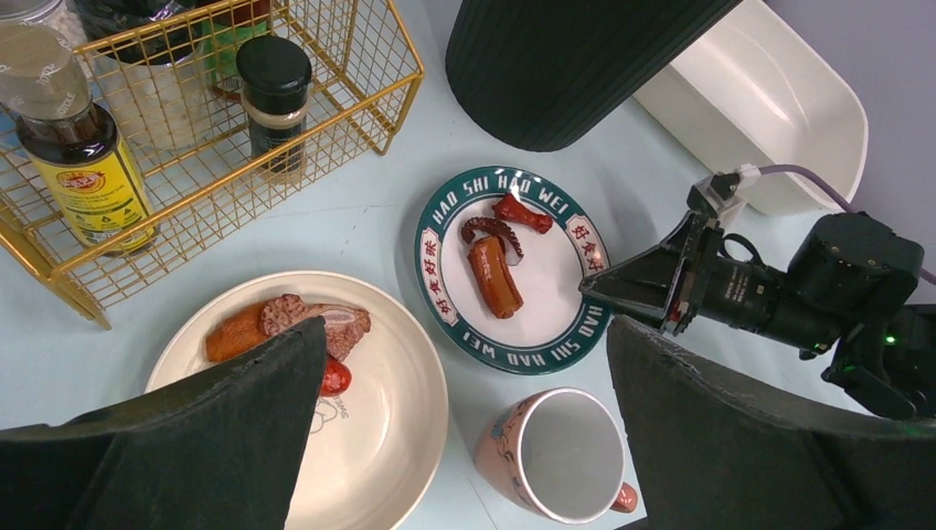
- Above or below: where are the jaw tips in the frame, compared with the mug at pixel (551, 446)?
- above
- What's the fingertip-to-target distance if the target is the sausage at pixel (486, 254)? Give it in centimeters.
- 27.7 centimeters
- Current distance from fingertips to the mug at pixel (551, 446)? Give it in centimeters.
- 25.7 centimeters
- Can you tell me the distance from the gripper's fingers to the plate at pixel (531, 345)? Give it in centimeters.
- 29.3 centimeters
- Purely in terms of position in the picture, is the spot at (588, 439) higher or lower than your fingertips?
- lower
